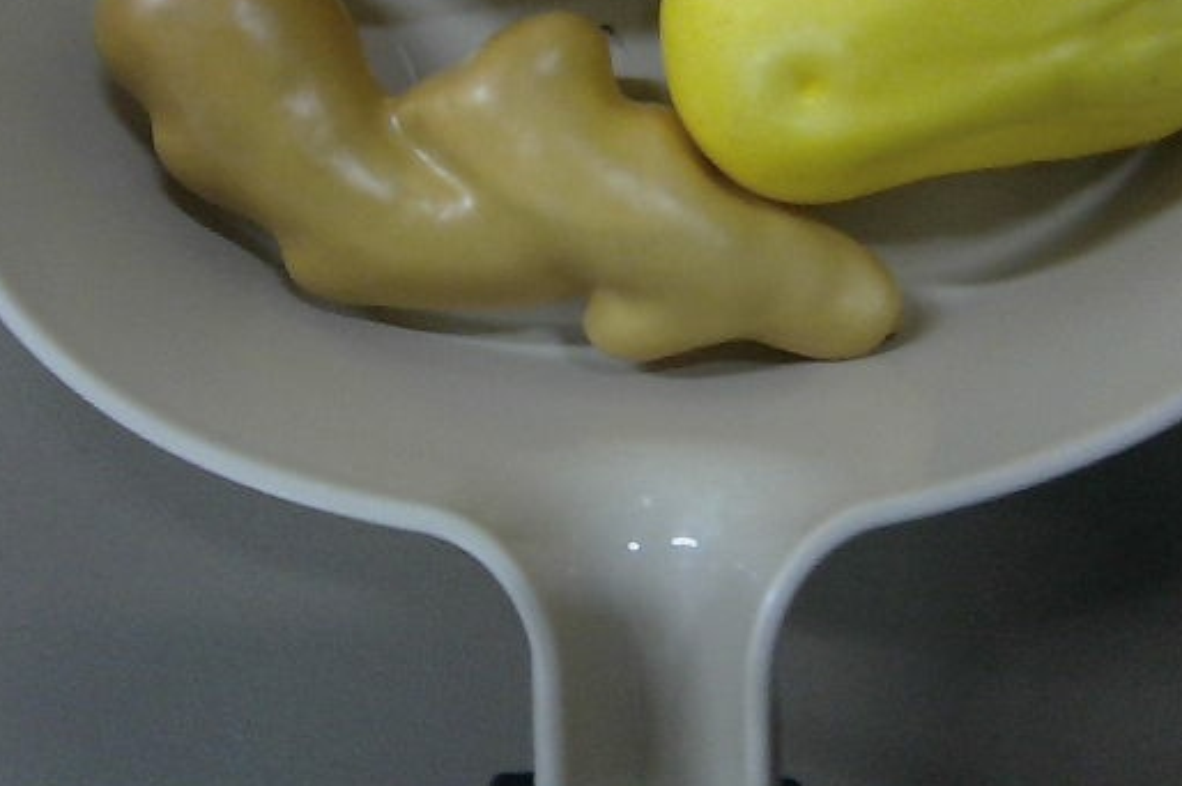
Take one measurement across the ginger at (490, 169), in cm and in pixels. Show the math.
Actual size ≈ 13.1 cm
Edges: (99, 44), (898, 301)
Size in the image = sqrt((898 - 99)^2 + (301 - 44)^2) = 839 px
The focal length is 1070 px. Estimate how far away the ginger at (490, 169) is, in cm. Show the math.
Distance from the camera = focal length * actual size / size in the image = 1070 * 13.1 / 839 = 16.7 cm
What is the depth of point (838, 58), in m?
0.135
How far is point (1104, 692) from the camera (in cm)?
18.3
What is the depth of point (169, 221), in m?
0.177
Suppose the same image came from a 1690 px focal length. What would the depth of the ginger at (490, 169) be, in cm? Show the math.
Distance from the camera = focal length * actual size / size in the image = 1690 * 13.1 / 839 = 26.4 cm
